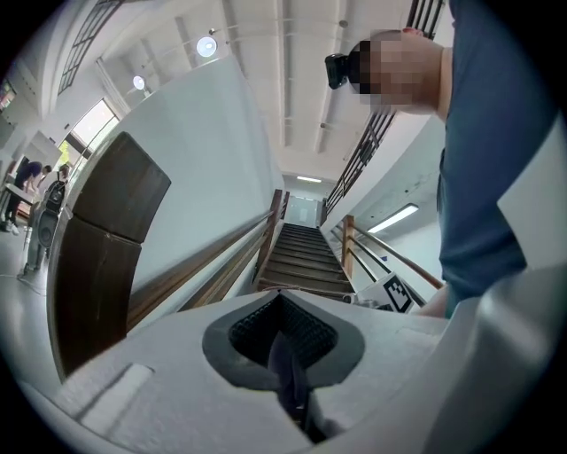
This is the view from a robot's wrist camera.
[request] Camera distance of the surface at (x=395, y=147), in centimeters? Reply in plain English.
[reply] Relative to the camera, the surface at (x=395, y=147) sits at a depth of 109 centimeters.
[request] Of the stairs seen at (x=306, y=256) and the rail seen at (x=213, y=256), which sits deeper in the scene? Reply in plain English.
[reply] Of the stairs seen at (x=306, y=256) and the rail seen at (x=213, y=256), the one farther from the camera is the stairs.
